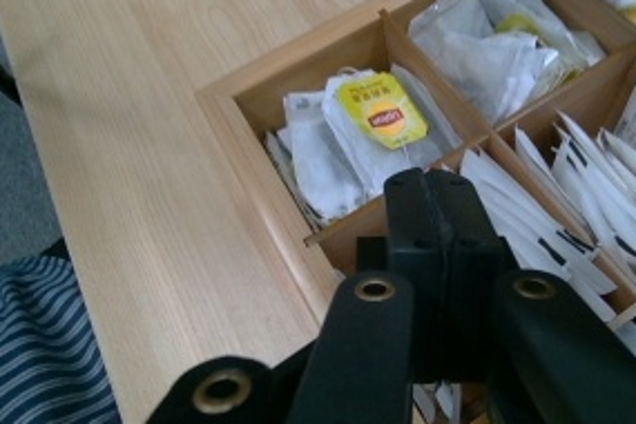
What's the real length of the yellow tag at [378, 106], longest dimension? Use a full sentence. At full length, the yellow tag at [378, 106] measures close to 33 mm.
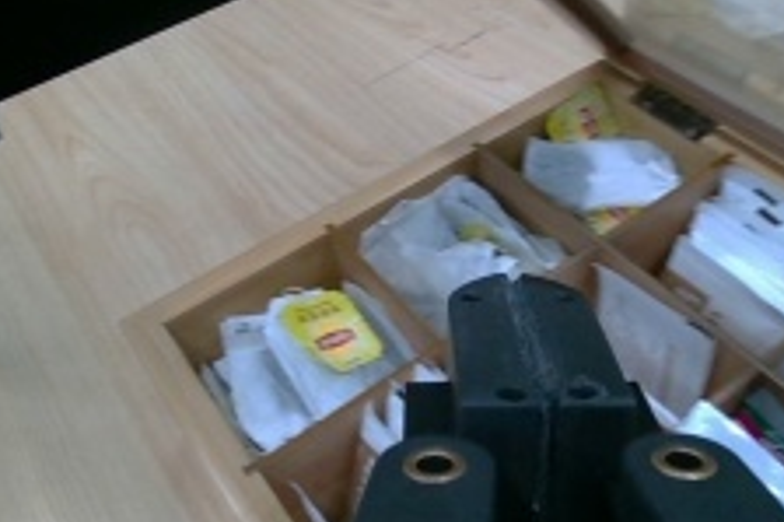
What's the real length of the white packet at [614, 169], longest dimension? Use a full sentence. At full length, the white packet at [614, 169] measures close to 59 mm.
